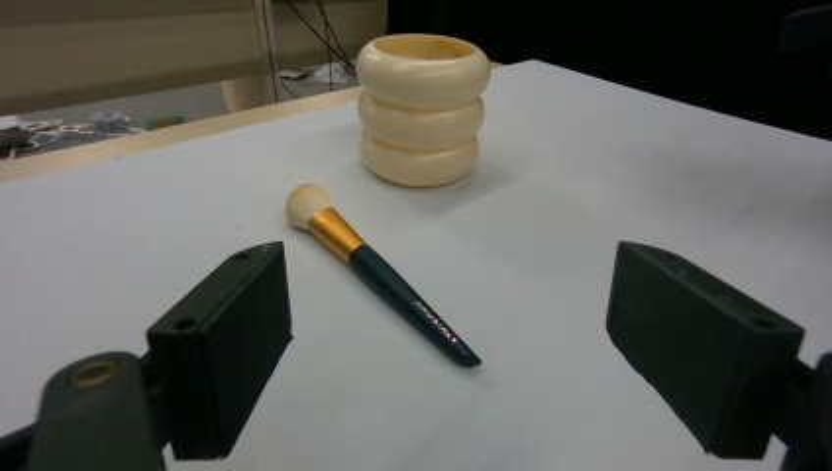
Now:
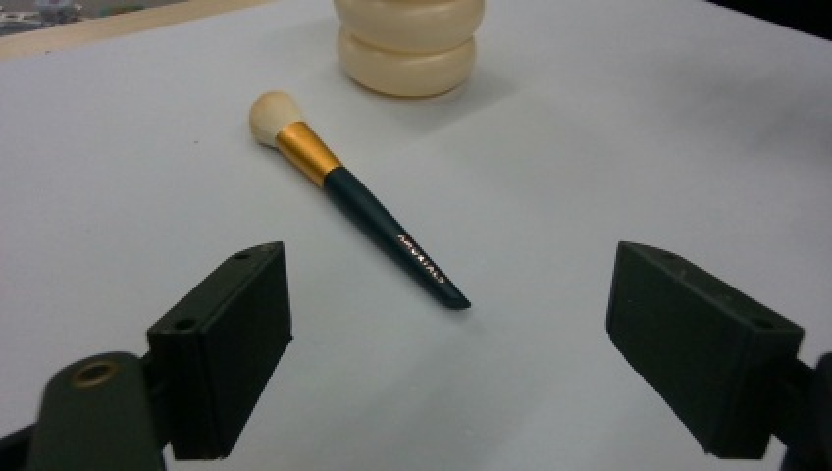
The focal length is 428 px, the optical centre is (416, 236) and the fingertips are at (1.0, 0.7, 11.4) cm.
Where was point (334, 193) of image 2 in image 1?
[358, 267]
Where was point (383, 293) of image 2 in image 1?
[402, 352]
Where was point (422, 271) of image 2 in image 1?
[437, 332]
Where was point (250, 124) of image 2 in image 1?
[286, 211]
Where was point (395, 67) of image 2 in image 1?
[409, 162]
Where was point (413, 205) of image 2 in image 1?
[427, 277]
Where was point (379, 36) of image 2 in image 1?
[396, 137]
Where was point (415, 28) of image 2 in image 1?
[426, 130]
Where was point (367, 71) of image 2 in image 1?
[386, 166]
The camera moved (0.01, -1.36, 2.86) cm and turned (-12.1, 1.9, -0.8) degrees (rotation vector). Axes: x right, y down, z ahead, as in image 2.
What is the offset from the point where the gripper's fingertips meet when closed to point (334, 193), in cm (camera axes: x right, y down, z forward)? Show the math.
In image 1: (358, 267)
Lens distortion: small
Without the rotation = (358, 267) rotated by (12.1, -1.9, 0.8) degrees = (343, 175)
Shift in y = 175 - 193 = -18 px
Pixels from centre = 175 - 236 = -61 px
Depth = (focal length * move down - pixels from centre * move ahead) / shift = (428 * (-1.36) - (-61) * 2.86) / (-18) = (-582.08 - (-174.46)) / (-18) = -407.62 / (-18) = 22.6 cm
Right of the camera = (x - centre x) * depth / focal length = (334 - 416) * 22.6 / 428 = -4.3 cm
Down from the camera = (y - centre y) * depth / focal length = (193 - 236) * 22.6 / 428 = -2.3 cm
From the fingertips = (right, down, depth) - fingertips = (-4.3, -2.3, 22.6) - (1.0, 0.7, 11.4) = (-5.3, -3.0, 11.2) cm
Between the fingers? no
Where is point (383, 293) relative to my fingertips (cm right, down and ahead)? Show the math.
In image 1: (402, 352)
Lens distortion: small
Without the rotation = (402, 352) rotated by (12.1, -1.9, 0.8) degrees = (387, 259)
Shift in y = 259 - 293 = -34 px
Pixels from centre = 259 - 236 = 23 px
Depth = (focal length * move down - pixels from centre * move ahead) / shift = (428 * (-1.36) - 23 * 2.86) / (-34) = (-582.08 - 65.78) / (-34) = -647.86 / (-34) = 19.1 cm
Right of the camera = (x - centre x) * depth / focal length = (383 - 416) * 19.1 / 428 = -1.5 cm
Down from the camera = (y - centre y) * depth / focal length = (293 - 236) * 19.1 / 428 = 2.5 cm
From the fingertips = (right, down, depth) - fingertips = (-1.5, 2.5, 19.1) - (1.0, 0.7, 11.4) = (-2.5, 1.8, 7.7) cm
Between the fingers? no
